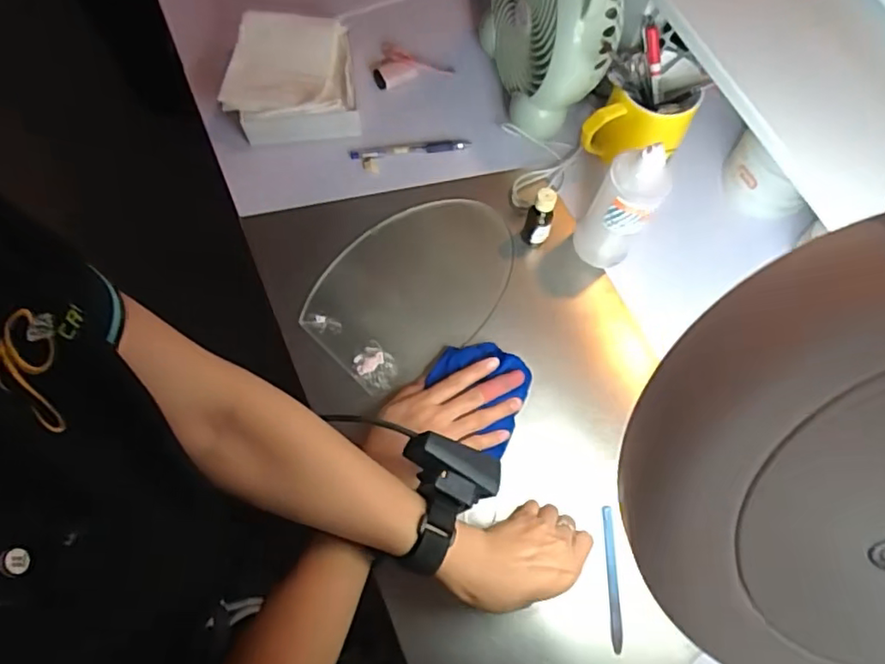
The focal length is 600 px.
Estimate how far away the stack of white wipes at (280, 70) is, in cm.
69.1
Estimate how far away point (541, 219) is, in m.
0.588
